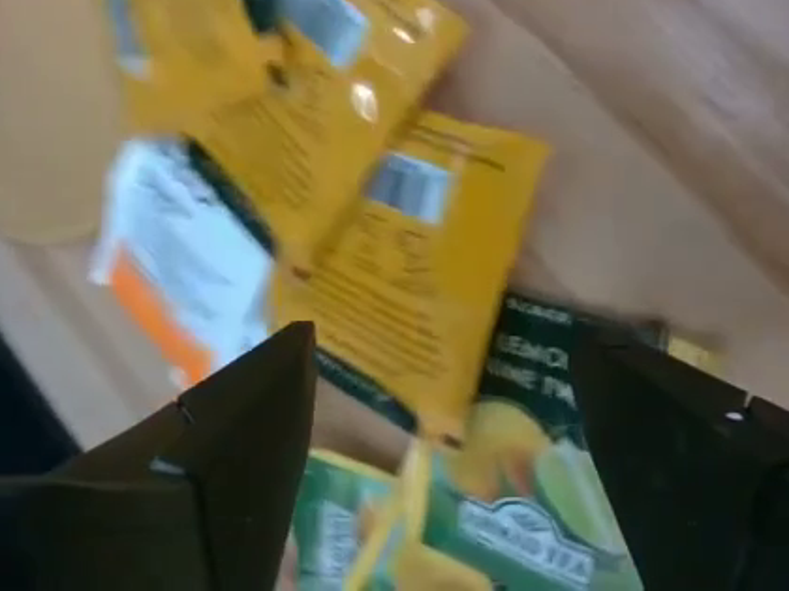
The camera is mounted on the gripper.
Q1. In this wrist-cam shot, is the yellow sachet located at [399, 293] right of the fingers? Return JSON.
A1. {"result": false}

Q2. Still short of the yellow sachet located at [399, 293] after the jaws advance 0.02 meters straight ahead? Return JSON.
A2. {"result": true}

